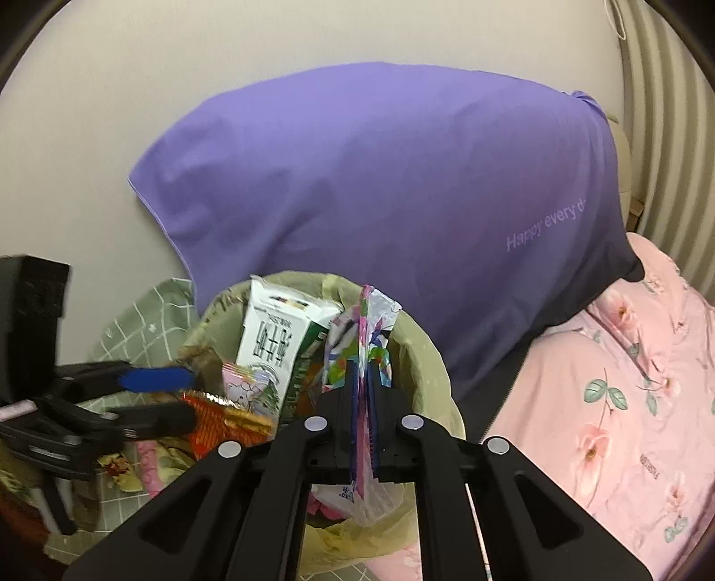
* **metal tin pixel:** not in this picture
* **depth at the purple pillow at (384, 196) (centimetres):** 27
